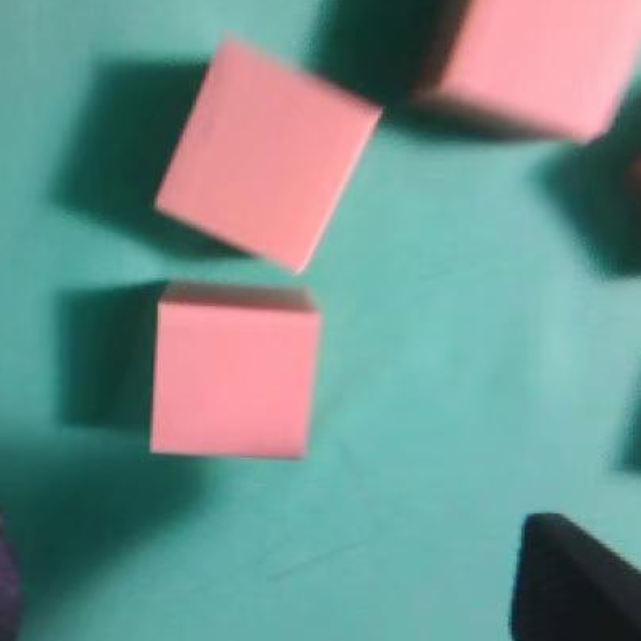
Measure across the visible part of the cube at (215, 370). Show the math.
Physical size ≈ 3.3 cm
Opposite edges: (153, 365), (315, 378)
Size in the image = √((315 - 153)² + (378 - 365)²) = 163 px
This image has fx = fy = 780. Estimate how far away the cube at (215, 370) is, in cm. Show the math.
Depth = focal length · physical size / size in the image = 780 · 3.3 / 163 = 15.8 cm
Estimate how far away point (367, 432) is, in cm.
19.5
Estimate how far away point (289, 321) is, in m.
0.156
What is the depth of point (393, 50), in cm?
17.5
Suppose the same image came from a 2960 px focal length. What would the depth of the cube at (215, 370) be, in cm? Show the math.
Depth = focal length · physical size / size in the image = 2960 · 3.3 / 163 = 59.9 cm
